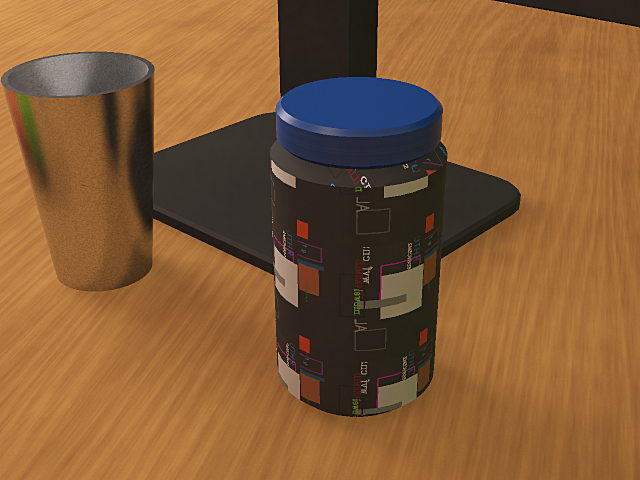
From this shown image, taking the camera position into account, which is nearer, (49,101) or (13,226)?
(49,101)

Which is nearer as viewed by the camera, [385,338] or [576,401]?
[385,338]

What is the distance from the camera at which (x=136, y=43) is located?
872 mm

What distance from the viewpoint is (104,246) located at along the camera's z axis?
17.95 inches

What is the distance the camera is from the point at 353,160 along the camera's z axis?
0.323 m

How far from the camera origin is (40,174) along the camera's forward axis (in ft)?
1.436

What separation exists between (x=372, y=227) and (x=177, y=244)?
0.681 ft

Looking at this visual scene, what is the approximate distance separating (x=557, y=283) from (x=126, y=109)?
233 mm

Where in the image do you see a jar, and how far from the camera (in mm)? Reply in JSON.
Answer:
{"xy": [357, 242], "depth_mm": 335}

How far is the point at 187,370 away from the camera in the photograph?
0.409 meters

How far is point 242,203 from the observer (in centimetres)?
53.8

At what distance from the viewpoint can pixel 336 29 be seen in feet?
1.678

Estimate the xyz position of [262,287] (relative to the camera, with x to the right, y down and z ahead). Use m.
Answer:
(-0.030, 0.024, 0.473)

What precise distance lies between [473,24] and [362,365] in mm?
638

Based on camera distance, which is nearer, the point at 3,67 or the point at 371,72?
the point at 371,72

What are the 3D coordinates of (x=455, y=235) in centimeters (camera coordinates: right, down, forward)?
(7.4, -0.2, 50.1)

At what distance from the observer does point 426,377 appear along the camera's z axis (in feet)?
1.257

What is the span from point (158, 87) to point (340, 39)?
0.932 feet
